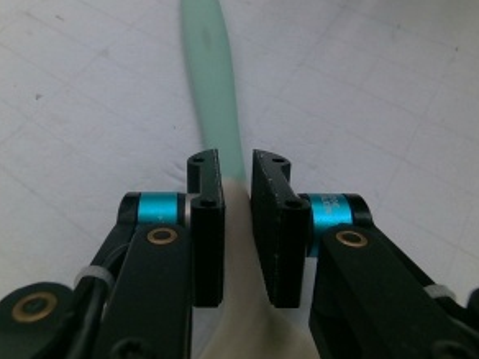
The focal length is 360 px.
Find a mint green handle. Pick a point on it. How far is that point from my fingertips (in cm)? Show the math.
Where the fingertips would meet: at (232, 187), depth: about 11.4 cm
Mint green handle: at (205, 36), depth: about 15.0 cm
Ahead = object depth - fingertip depth = 15.0 - 11.4 = 3.6 cm
Right of the fingertips: about -0.8 cm
Down from the fingertips: about -6.1 cm
Distance = sqrt(ahead^2 + right^2 + down^2) = sqrt(3.6^2 + (-0.8)^2 + (-6.1)^2) = 7.1 cm
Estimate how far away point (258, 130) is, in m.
0.13
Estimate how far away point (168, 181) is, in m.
0.12
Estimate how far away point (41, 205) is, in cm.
11.7
